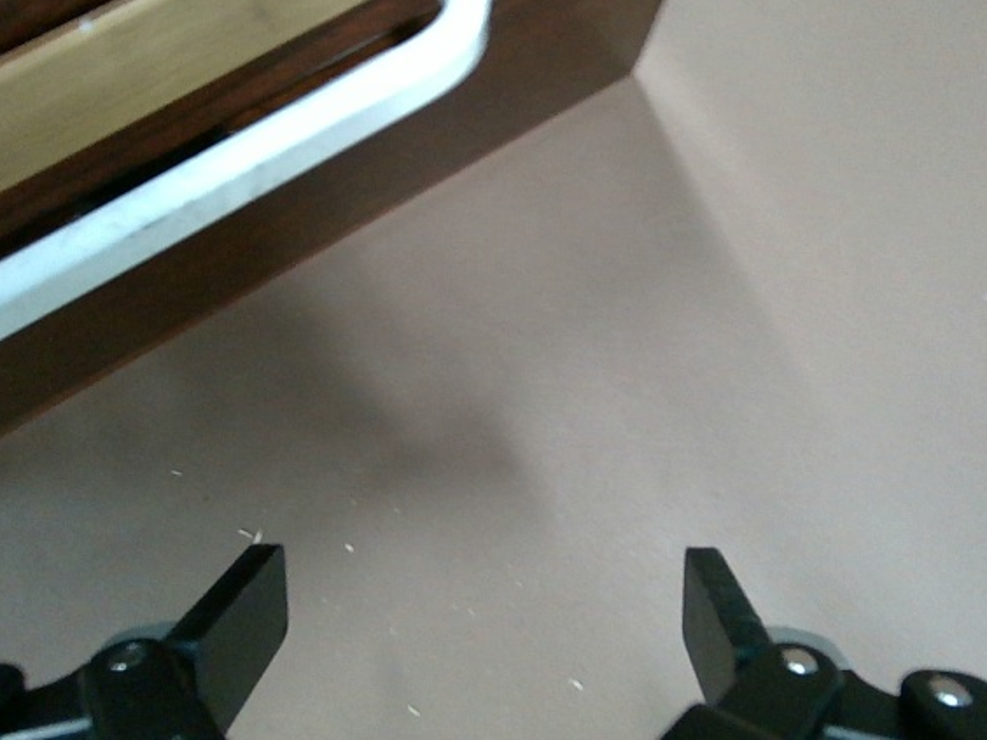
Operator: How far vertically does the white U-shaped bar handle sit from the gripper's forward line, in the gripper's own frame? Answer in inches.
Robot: Aligning the fingers with the white U-shaped bar handle, as seen in the wrist camera, takes a vertical move of 3.6 inches up.
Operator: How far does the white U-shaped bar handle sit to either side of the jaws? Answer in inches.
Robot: To be in line with the white U-shaped bar handle, the fingertips should slide 2.0 inches left.
